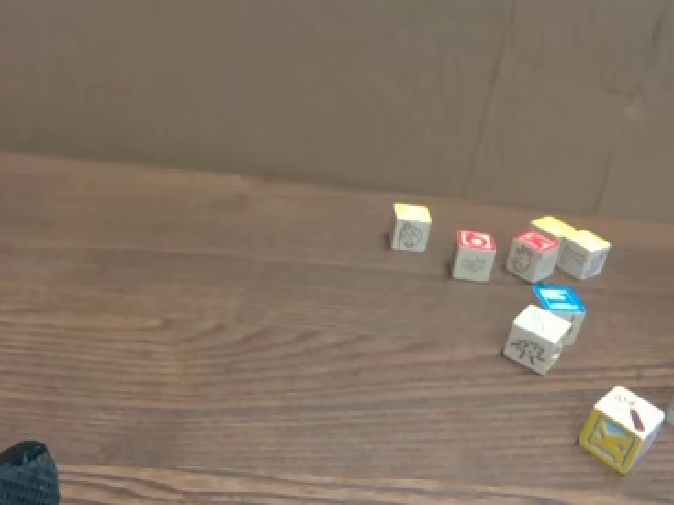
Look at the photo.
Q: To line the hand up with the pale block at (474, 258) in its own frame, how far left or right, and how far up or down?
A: right: 9.1 cm, then down: 13.1 cm
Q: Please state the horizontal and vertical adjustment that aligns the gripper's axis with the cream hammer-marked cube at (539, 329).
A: right: 11.6 cm, then down: 13.5 cm
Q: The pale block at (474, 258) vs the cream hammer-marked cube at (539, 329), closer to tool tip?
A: cream hammer-marked cube
